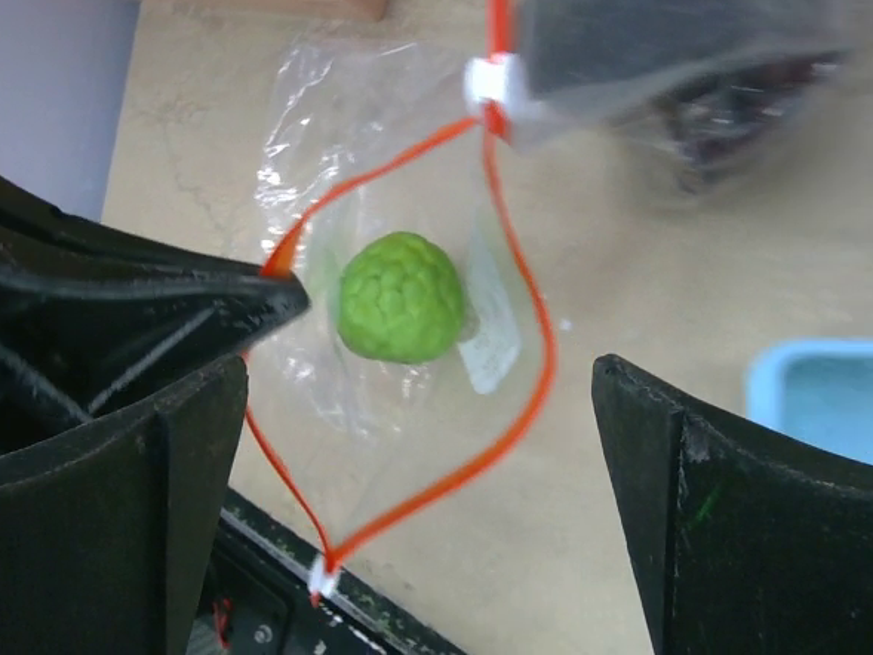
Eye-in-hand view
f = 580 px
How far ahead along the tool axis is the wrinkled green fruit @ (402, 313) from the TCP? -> The forward distance from the fingertips along the tool axis to the wrinkled green fruit @ (402, 313) is 10.3 cm.
